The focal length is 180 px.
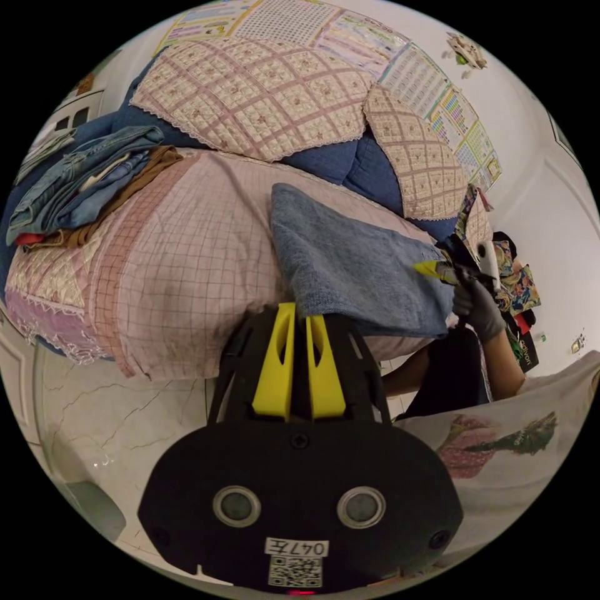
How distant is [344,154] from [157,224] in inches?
45.14

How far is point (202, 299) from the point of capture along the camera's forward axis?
1.008 ft

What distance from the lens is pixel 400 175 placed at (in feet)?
3.224

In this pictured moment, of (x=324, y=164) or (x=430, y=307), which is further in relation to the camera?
(x=324, y=164)

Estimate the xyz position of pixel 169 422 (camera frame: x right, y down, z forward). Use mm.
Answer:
(-783, 686, 718)

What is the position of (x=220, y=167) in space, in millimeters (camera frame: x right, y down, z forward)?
(-338, -575, 556)

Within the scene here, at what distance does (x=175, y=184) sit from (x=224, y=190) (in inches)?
7.17

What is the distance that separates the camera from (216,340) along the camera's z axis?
0.332 metres

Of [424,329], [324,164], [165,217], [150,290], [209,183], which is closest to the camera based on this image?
[150,290]

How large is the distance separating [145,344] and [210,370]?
0.201 metres

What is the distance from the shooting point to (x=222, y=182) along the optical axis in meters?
0.501

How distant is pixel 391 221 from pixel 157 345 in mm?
1360

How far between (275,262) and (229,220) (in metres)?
0.184

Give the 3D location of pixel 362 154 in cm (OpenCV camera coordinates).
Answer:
(42.6, -107.0, 92.7)

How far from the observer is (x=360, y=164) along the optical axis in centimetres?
97.2

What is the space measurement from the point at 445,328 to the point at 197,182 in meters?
1.144

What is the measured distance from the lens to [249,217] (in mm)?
442

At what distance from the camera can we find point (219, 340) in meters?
0.337

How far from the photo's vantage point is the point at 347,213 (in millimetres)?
780

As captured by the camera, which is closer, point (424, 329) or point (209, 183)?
point (209, 183)

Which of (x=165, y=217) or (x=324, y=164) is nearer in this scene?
(x=165, y=217)

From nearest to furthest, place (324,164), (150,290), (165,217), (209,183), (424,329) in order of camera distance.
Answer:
(150,290), (165,217), (209,183), (424,329), (324,164)

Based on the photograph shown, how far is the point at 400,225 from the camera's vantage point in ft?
3.629
